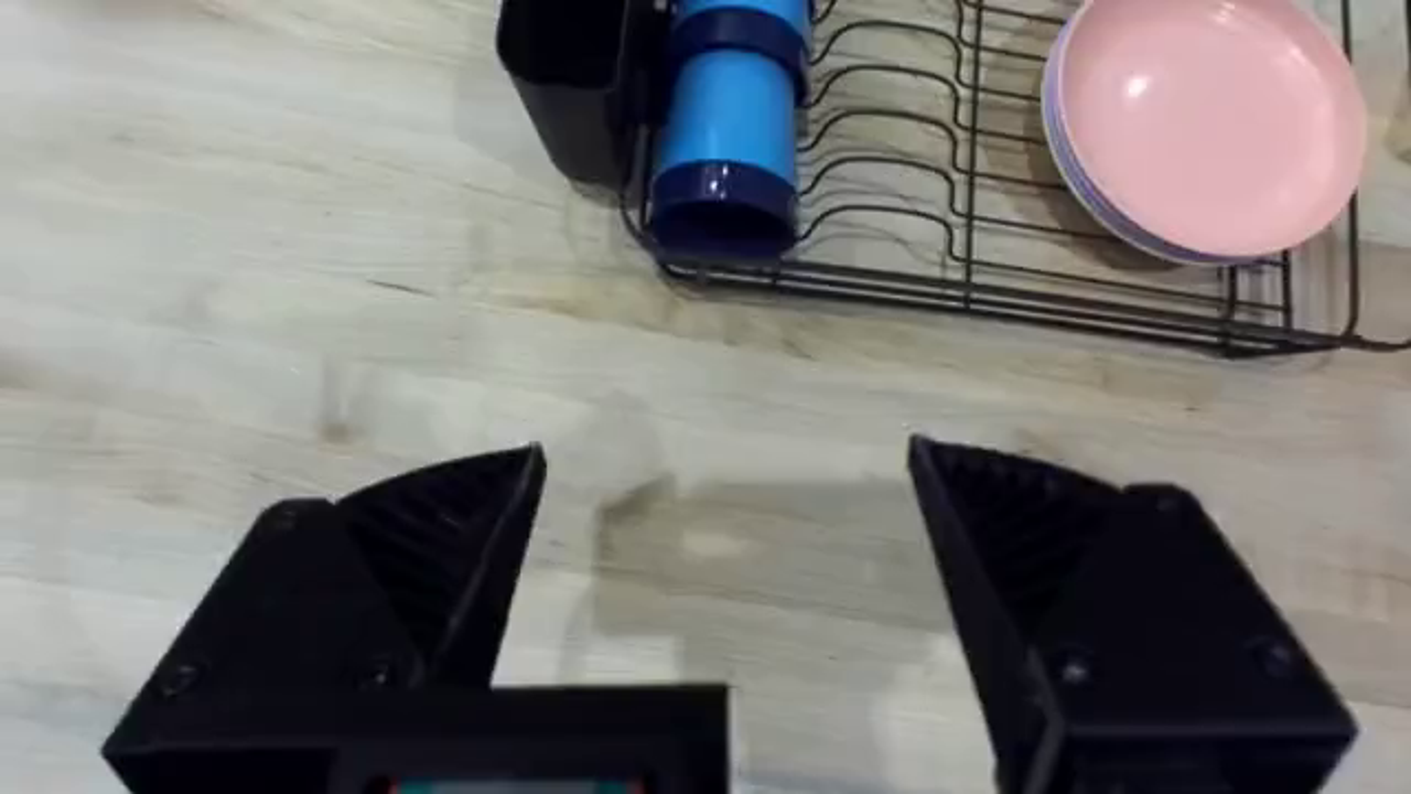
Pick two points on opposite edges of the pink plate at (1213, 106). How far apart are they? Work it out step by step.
True size: about 16.5 cm
Opposite edges: (1065, 129), (1365, 129)
Size in pixels = 1365 - 1065 = 300 px
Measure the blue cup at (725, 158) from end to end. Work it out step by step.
True size: about 9.9 cm
Opposite edges: (720, 252), (732, 51)
Size in pixels = sqrt((732 - 720)^2 + (252 - 51)^2) = 201 px
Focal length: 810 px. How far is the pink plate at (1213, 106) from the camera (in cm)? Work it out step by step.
Depth = focal length * true size / size in pixels = 810 * 16.5 / 300 = 44.5 cm
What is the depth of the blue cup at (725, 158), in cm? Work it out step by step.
Depth = focal length * true size / size in pixels = 810 * 9.9 / 201 = 39.9 cm
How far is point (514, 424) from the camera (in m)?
0.439
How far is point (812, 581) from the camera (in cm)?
43.5
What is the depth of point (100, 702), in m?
0.398
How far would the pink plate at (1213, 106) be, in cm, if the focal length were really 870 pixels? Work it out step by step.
Depth = focal length * true size / size in pixels = 870 * 16.5 / 300 = 47.9 cm
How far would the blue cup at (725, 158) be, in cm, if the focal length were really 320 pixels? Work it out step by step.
Depth = focal length * true size / size in pixels = 320 * 9.9 / 201 = 15.8 cm
